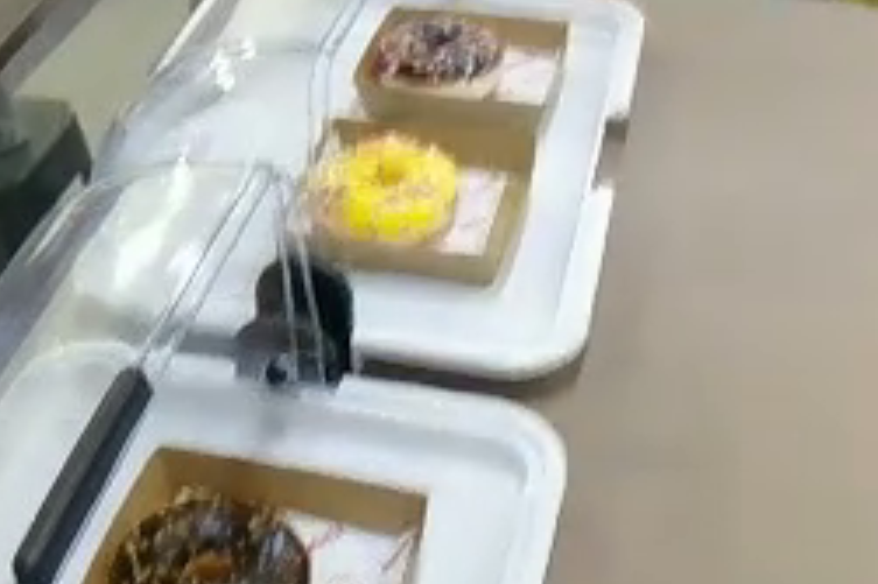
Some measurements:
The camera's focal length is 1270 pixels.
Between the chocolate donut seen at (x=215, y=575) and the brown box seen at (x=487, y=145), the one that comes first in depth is the chocolate donut.
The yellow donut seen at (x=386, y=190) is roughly 3.4 in across.
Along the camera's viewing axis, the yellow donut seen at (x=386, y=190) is 30.3 in out.
